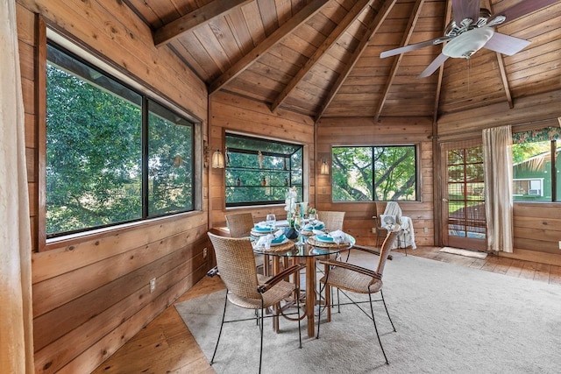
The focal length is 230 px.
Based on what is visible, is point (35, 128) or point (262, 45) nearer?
point (35, 128)

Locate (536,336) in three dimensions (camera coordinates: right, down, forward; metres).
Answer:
(2.10, 1.23, 1.89)

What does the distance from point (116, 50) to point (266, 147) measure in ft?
8.79

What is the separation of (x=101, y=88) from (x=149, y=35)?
2.55ft

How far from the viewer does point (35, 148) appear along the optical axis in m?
1.26

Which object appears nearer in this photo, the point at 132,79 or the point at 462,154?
the point at 132,79

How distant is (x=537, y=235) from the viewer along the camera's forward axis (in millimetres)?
3721

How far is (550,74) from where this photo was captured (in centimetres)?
345

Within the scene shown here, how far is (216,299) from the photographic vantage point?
257 cm

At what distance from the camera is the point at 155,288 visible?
7.34 feet

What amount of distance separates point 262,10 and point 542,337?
154 inches

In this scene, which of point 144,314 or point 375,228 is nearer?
point 144,314

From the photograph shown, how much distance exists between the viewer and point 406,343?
183 cm

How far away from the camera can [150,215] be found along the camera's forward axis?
231 cm

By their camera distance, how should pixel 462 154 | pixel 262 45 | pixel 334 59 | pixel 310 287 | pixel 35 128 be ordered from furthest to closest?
1. pixel 462 154
2. pixel 334 59
3. pixel 262 45
4. pixel 310 287
5. pixel 35 128

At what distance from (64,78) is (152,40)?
99 cm

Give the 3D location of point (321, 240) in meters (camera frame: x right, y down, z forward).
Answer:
(0.35, 0.46, 2.02)

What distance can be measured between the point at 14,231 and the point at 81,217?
0.71 meters

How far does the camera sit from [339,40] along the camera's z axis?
3.34 m

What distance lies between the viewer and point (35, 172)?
1.26 metres

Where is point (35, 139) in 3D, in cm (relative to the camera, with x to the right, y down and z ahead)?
(-133, -26, 126)

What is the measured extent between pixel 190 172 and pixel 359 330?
2633 mm

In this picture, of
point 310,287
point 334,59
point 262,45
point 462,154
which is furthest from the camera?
point 462,154
